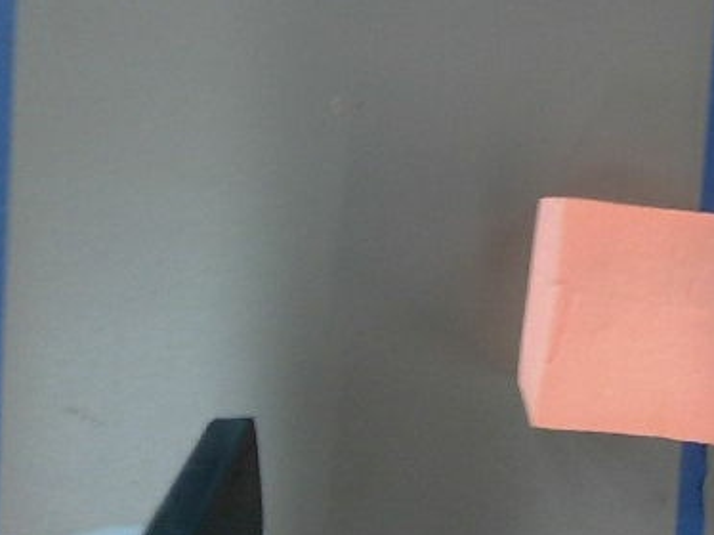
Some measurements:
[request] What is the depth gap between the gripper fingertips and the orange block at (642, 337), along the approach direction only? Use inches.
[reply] about 3.4 in
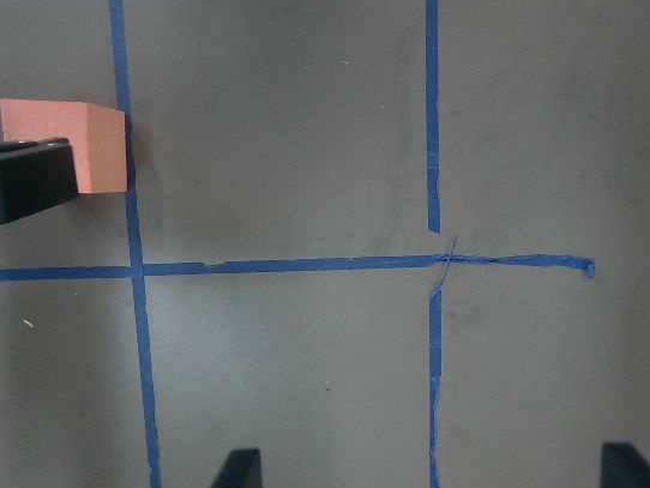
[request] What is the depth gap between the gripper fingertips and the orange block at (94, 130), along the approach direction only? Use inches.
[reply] about 9.5 in
